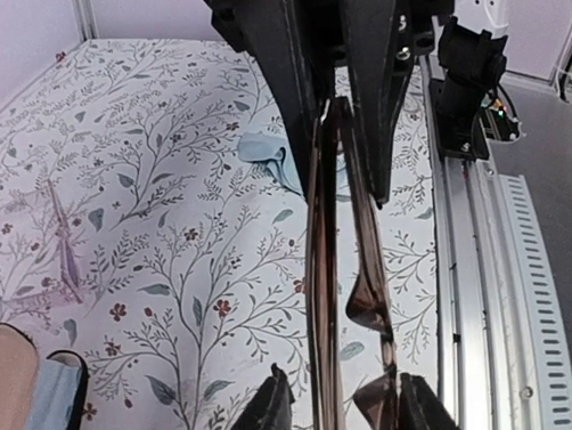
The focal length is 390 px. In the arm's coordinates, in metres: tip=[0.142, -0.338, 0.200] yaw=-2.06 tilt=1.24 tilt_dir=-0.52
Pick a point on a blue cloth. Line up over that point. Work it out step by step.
Blue cloth: pixel (56, 386)
Going straight down, the gripper lands at: (344, 391)
Offset right in the picture ~ -0.201 m
Offset up in the picture ~ 0.021 m
Picture right, in the arm's axes = (cos(yaw), sin(yaw)) = (cos(-2.06), sin(-2.06)) = (-0.470, -0.883)
Picture up, in the arm's axes = (-sin(yaw), cos(yaw)) = (0.883, -0.470)
Move = offset right * picture right + offset up * picture up = -0.201 * (-0.470, -0.883) + 0.021 * (0.883, -0.470) = (0.113, 0.168) m
Goal = tip + move = (0.142, -0.338) + (0.113, 0.168) = (0.255, -0.170) m
Distance to move = sqrt(0.113**2 + 0.168**2) = 0.202 m
Lined up before the move (within 0.02 m)? 0.202 >= 0.02, so no
